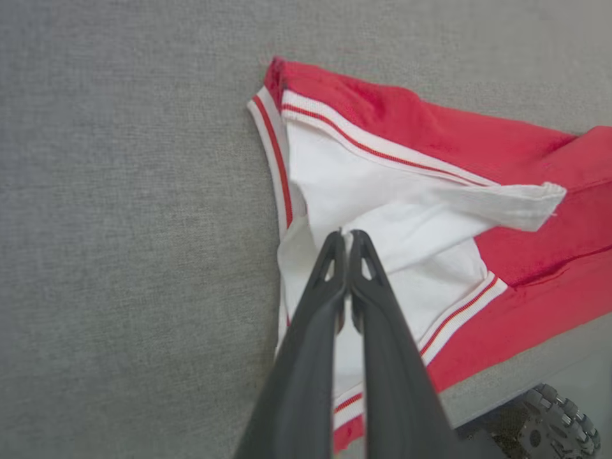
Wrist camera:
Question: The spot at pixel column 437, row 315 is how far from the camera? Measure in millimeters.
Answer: About 197 millimeters.

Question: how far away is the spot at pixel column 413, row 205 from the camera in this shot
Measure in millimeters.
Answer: About 171 millimeters.

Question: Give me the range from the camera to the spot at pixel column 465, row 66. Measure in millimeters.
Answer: About 228 millimeters.

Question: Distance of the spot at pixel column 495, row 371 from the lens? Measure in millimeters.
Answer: About 222 millimeters.

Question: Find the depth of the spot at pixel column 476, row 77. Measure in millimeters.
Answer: About 229 millimeters.

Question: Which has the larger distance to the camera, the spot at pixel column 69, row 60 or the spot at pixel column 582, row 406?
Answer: The spot at pixel column 582, row 406.

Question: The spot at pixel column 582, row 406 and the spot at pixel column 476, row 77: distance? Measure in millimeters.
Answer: About 950 millimeters.

